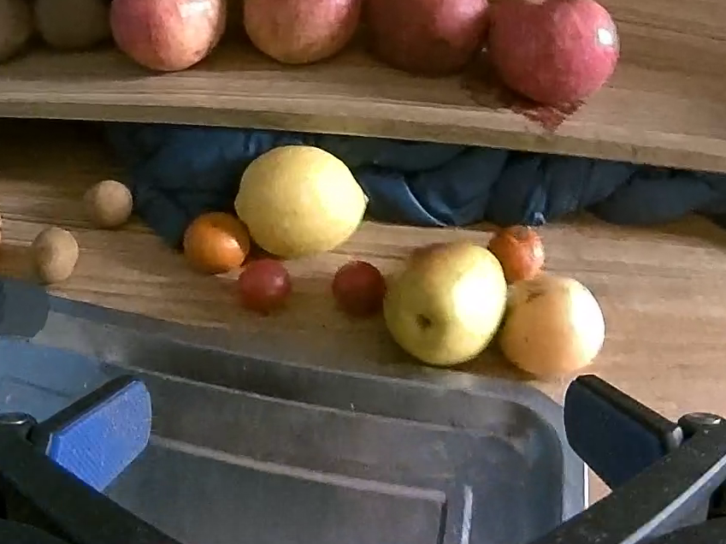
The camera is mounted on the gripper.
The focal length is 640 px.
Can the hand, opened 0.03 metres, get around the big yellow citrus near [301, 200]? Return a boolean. False
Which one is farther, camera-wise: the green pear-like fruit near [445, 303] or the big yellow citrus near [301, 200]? The big yellow citrus is more distant.
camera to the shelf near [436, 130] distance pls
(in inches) 12.6 inches or so.
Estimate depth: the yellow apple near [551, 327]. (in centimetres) Its depth is about 26.5 centimetres.
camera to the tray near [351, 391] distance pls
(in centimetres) Looks like 26.5 centimetres.
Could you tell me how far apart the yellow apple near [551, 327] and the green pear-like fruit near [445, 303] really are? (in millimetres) Close to 51 millimetres.
